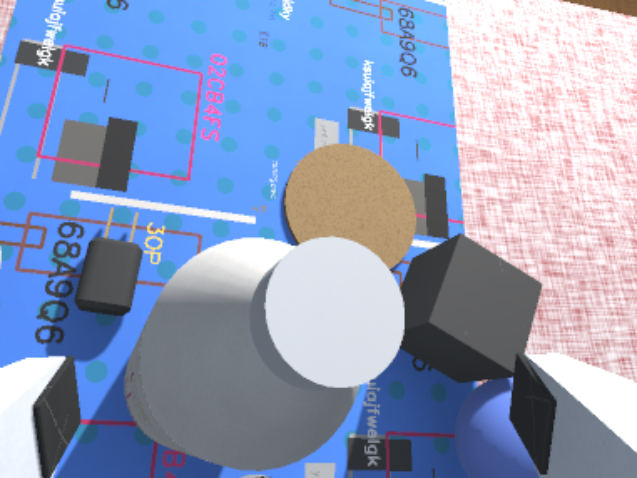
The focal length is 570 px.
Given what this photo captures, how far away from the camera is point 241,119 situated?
1.157 feet

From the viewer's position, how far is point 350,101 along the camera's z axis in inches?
15.17

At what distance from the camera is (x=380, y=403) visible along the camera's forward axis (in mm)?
331

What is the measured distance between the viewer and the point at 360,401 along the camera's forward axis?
327 mm

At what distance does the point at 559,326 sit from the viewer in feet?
1.281

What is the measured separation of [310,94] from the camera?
1.232ft

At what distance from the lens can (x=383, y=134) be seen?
0.387 meters

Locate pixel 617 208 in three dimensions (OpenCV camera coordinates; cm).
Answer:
(22.9, -2.5, 44.2)

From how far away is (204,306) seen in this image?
0.146 metres

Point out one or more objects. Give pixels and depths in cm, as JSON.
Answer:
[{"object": "coaster", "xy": [351, 201], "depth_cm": 35.8}, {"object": "charger", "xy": [109, 274], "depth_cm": 28.1}, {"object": "block", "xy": [467, 311], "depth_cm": 30.2}, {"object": "bottle", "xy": [298, 333], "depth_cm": 11.1}, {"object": "ball", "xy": [497, 450], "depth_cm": 29.0}]

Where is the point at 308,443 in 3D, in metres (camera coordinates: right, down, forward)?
(-0.003, 0.055, 0.160)
